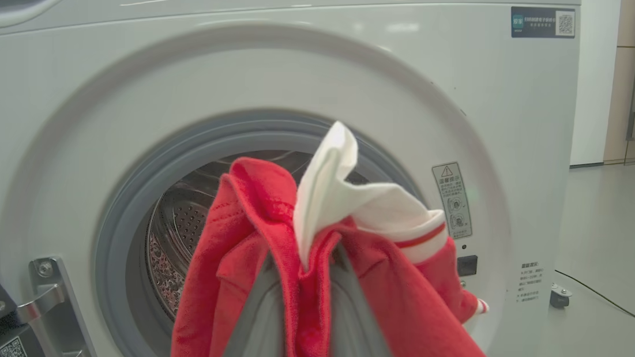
**Depth estimate for the spot at (116, 157), please. No need to be exact.**
21cm, roughly.

**Depth estimate for the spot at (215, 42), please. No need to be exact.**
21cm, roughly.

**Depth estimate for the spot at (265, 105), please. No need to be exact.**
23cm, roughly.

